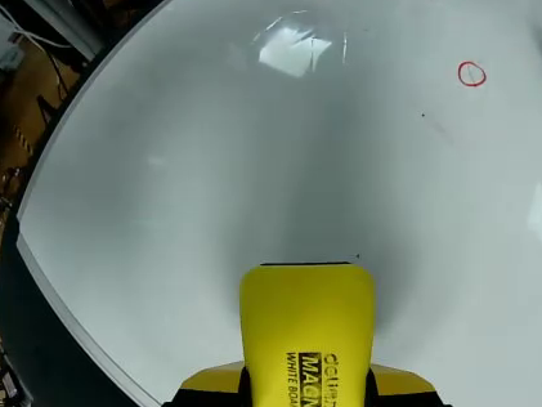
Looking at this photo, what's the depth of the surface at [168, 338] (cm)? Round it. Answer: 15cm
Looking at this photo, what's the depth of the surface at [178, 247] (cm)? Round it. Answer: 16cm
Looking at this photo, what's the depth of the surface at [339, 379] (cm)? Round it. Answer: 8cm
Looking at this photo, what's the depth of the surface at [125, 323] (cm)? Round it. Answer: 16cm
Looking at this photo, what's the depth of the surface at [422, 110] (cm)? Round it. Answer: 15cm
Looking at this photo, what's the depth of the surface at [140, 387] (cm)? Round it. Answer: 14cm
